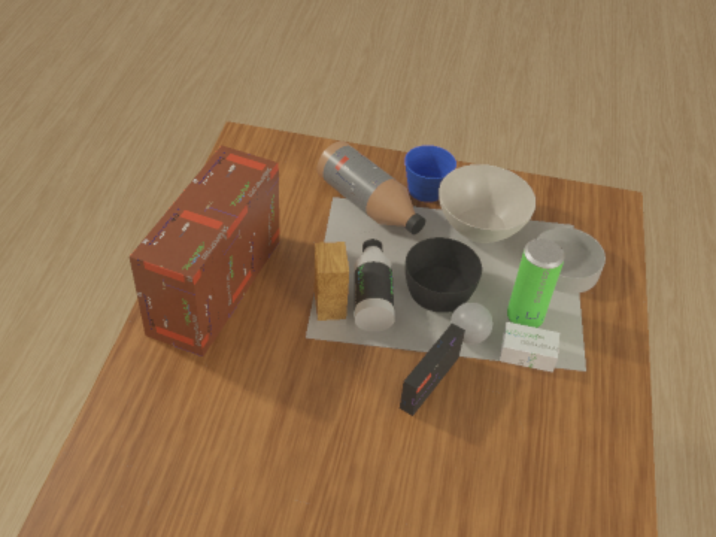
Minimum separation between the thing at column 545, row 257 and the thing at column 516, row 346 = 0.017 m
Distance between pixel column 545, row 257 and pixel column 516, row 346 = 0.125 m
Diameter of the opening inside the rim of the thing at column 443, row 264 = 0.106 m
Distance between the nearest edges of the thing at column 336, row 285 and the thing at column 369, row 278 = 0.010 m
